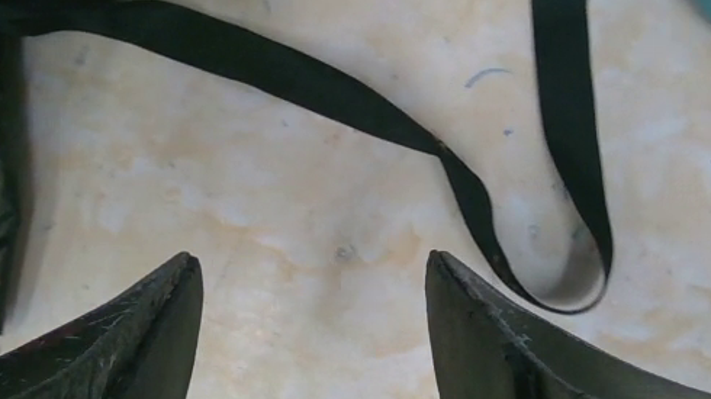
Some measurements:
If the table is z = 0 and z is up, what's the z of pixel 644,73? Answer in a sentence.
It's 0 cm up.

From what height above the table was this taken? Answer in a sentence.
The camera is at 28 cm.

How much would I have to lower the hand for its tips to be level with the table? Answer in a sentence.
I'd estimate 13 cm.

